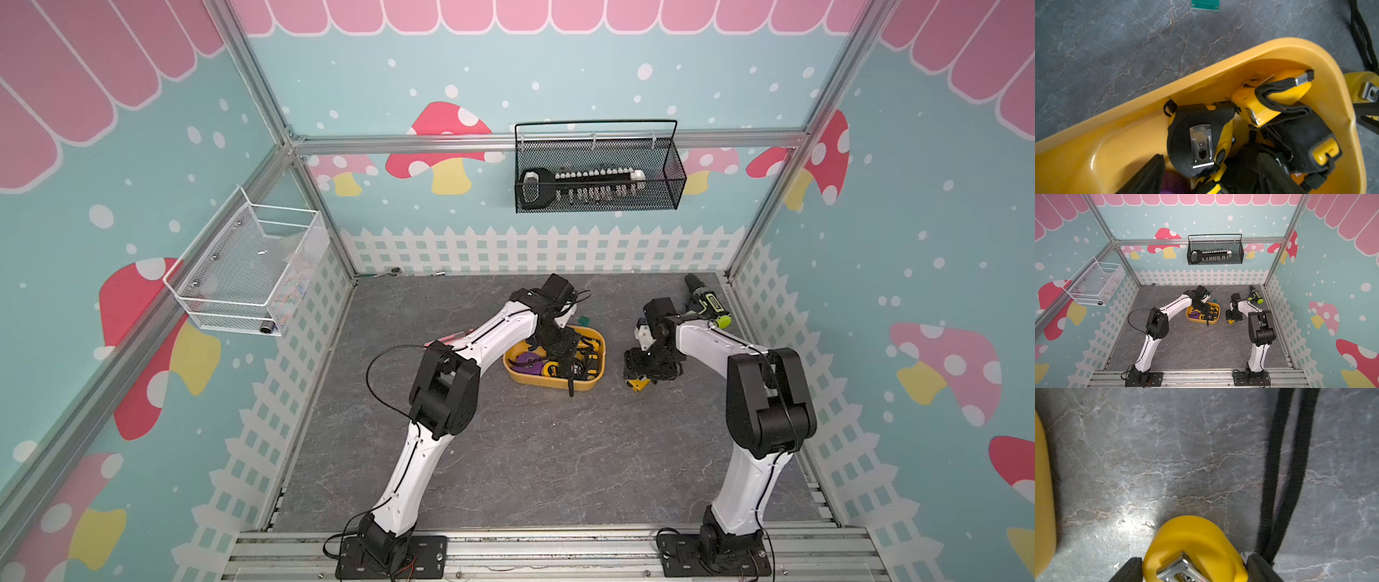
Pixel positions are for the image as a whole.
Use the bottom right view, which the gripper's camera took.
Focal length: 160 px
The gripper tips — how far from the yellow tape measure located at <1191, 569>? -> 1.7 cm
